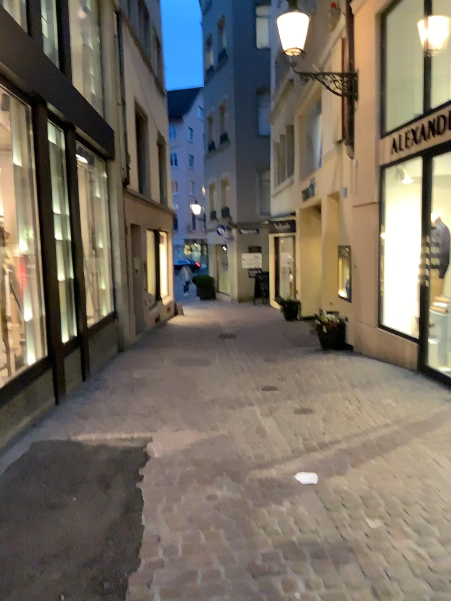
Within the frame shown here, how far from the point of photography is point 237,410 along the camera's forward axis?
187 inches

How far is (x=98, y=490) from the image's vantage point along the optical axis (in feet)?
9.98

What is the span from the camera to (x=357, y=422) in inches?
166

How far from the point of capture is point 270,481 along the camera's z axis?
3121 mm

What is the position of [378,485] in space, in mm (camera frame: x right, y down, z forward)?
(936, 1170, 3045)

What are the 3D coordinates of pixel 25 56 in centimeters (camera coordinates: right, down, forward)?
(-162, -194, 407)

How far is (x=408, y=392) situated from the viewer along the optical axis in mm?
4945

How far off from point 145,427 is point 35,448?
91 centimetres

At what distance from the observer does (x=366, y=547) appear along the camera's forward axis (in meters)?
2.39

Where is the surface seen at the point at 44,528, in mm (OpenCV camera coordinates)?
(-938, 1222, 2607)

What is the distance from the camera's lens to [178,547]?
2.41 m

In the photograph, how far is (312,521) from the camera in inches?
104

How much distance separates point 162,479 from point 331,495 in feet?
3.47

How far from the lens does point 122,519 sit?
2699 mm

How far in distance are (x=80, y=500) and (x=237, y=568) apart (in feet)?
3.71
